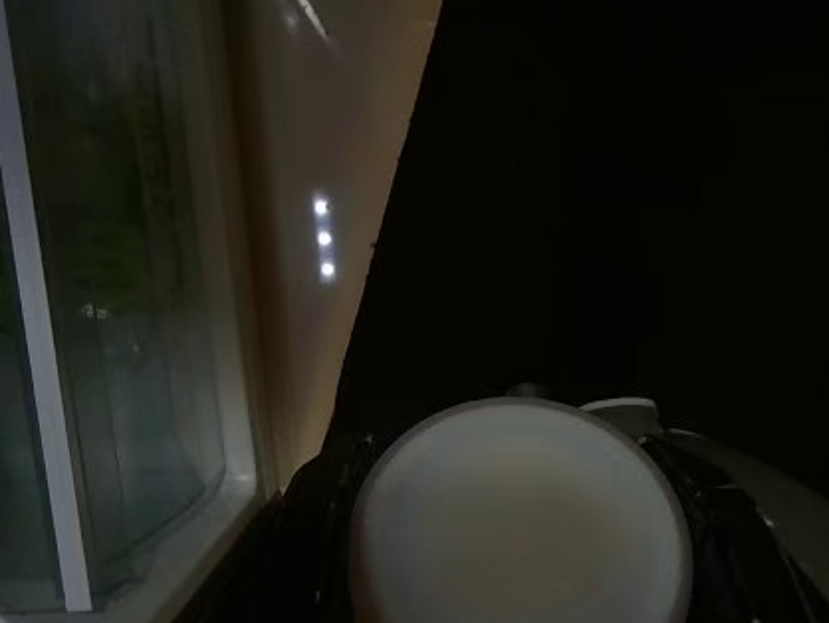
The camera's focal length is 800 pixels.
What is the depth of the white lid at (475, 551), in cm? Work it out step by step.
Real span ≈ 3.4 cm
Endpoints: (354, 551), (689, 551)
Span in pixels = 689 - 354 = 335 px
Distance from the camera = focal length * real span / span in pixels = 800 * 3.4 / 335 = 8.1 cm
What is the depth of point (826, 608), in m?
0.07
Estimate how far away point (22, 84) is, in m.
0.35
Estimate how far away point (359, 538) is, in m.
0.08
